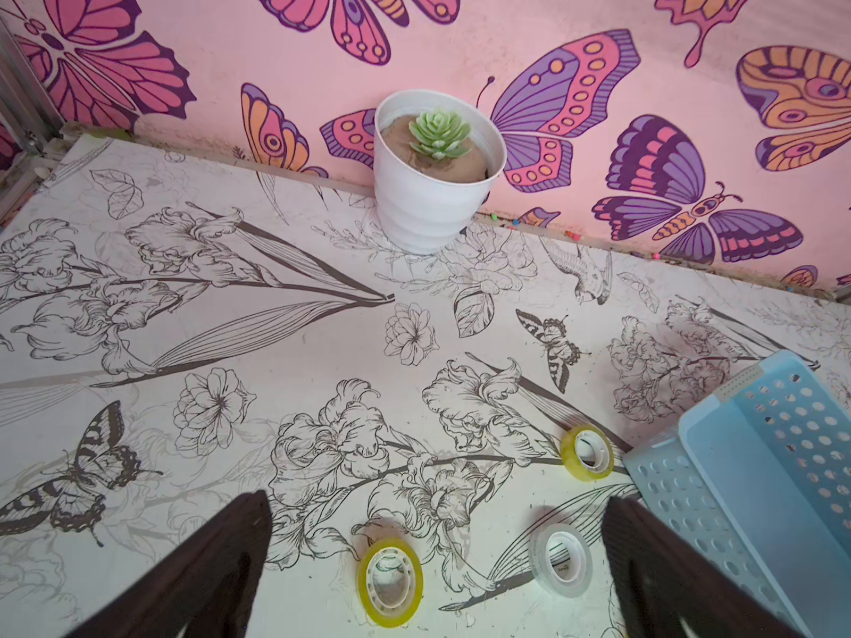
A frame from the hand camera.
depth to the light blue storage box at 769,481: 15.0 in
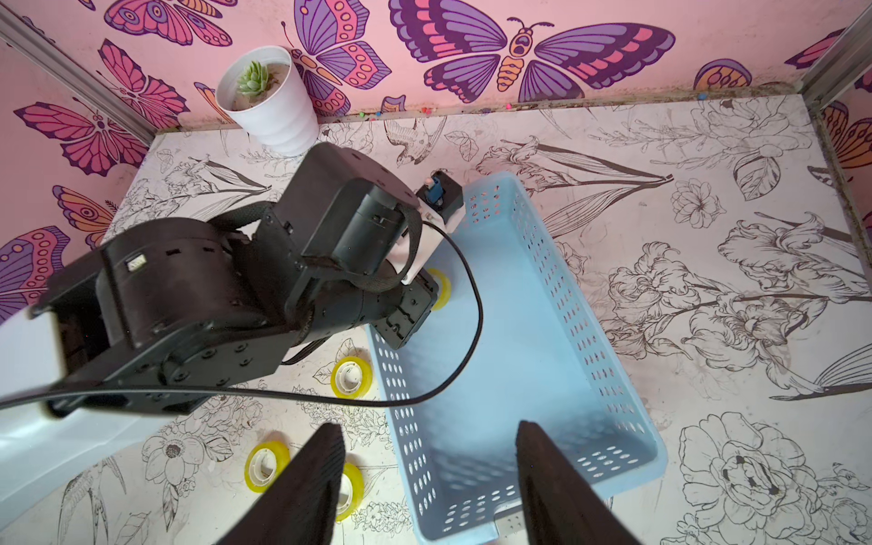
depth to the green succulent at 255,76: 18.4 in
